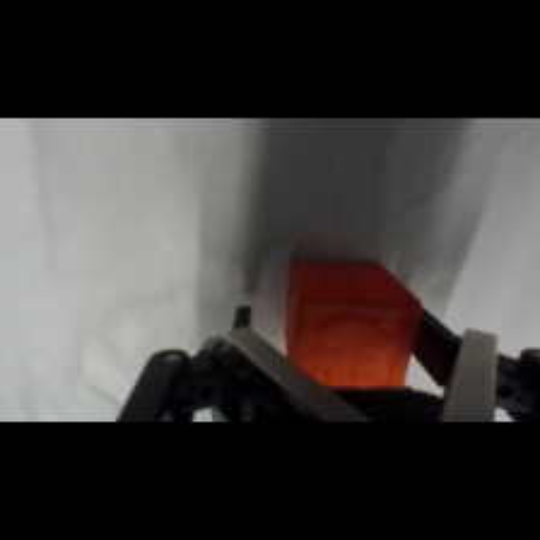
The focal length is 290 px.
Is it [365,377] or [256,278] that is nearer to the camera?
[365,377]

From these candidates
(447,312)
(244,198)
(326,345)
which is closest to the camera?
(326,345)

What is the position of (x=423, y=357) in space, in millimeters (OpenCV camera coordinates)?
(69, 38, 133)

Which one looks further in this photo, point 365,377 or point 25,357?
point 25,357

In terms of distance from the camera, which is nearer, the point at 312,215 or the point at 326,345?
the point at 326,345

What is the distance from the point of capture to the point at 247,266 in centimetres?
17.2

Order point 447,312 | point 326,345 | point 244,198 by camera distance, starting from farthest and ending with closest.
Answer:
point 447,312 → point 244,198 → point 326,345

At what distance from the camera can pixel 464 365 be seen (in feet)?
0.29

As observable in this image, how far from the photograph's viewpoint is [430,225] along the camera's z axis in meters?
0.16

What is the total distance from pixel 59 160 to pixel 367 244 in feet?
0.57

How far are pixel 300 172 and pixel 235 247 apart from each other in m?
0.05

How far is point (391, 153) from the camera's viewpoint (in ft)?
0.49

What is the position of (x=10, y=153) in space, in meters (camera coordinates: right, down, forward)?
(-0.136, -0.063, 0.153)

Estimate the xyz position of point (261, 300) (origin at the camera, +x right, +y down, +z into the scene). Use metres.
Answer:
(-0.006, 0.016, 0.179)

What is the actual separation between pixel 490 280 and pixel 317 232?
0.355 ft

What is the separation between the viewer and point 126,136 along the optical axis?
0.489ft

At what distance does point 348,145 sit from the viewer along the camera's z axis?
0.15 m

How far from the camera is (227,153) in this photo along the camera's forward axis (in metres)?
0.15

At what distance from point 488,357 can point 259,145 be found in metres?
0.13

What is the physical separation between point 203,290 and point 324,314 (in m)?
0.08

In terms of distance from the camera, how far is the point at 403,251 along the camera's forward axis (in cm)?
16.8

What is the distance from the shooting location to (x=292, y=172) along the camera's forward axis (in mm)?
154

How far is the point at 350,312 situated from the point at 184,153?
4.54 inches
